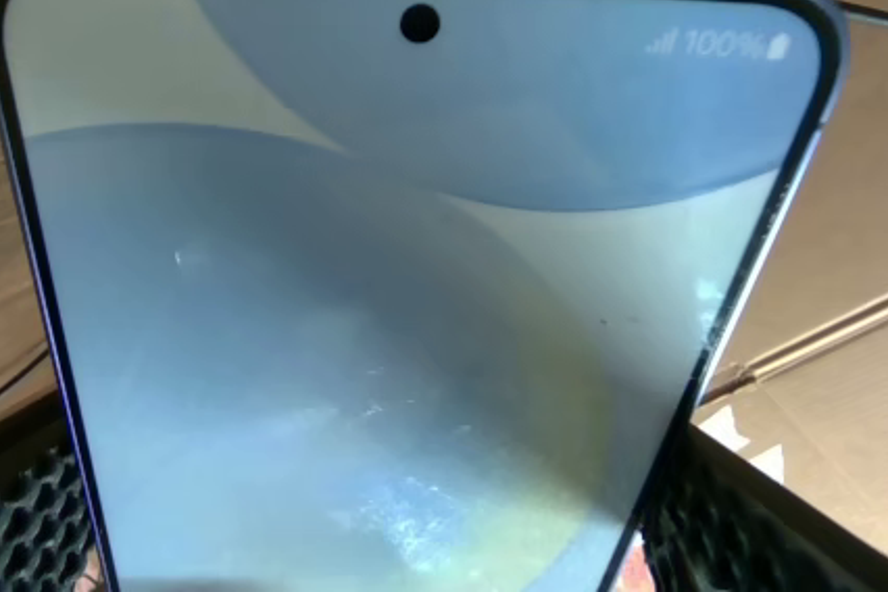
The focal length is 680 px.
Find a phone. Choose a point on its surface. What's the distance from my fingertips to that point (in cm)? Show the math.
Where the fingertips would meet: pixel (345, 457), depth ≈ 9.5 cm
Phone: pixel (407, 171), depth ≈ 6.6 cm
Forward = object depth - fingertip depth = 6.6 - 9.5 = -2.9 cm
Right of the fingertips ≈ 0.6 cm
Down from the fingertips ≈ -3.8 cm
Straight-line distance = √(forward² + right² + down²) = √((-2.9)² + 0.6² + (-3.8)²) = 4.8 cm
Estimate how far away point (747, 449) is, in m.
0.835
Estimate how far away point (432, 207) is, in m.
0.068
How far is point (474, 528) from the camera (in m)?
0.093
